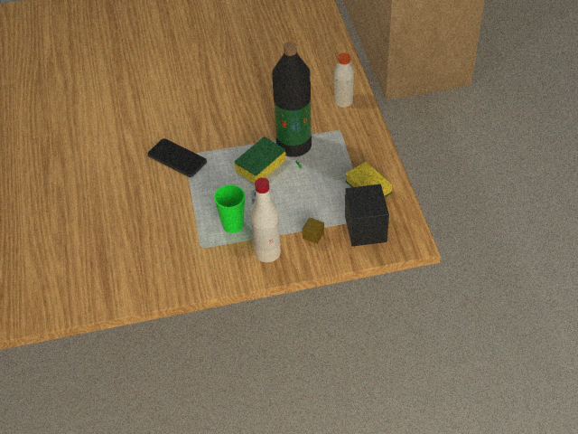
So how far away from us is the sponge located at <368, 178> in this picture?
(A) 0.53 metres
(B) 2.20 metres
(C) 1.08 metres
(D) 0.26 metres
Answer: B
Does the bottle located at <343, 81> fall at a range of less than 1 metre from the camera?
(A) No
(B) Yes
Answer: A
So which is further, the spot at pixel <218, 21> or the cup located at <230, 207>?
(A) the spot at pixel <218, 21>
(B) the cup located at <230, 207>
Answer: A
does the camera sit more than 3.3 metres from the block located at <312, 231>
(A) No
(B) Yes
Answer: A
